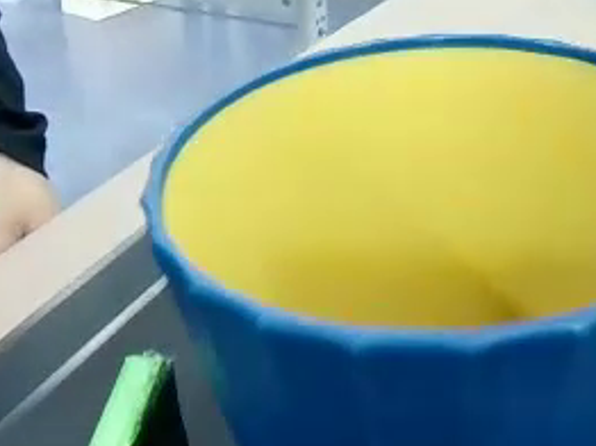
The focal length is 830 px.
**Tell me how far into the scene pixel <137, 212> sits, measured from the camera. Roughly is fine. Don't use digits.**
three hundred thirty-three millimetres

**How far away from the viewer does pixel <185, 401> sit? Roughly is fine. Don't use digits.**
two hundred thirty-seven millimetres

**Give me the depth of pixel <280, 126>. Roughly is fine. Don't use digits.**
one hundred twenty-six millimetres

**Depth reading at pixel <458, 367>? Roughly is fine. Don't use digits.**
seventy-two millimetres

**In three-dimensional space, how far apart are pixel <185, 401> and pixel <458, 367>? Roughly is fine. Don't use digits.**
one hundred seventy-seven millimetres

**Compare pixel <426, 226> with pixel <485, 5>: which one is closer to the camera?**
pixel <426, 226>

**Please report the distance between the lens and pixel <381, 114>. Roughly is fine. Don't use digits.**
one hundred thirty-one millimetres

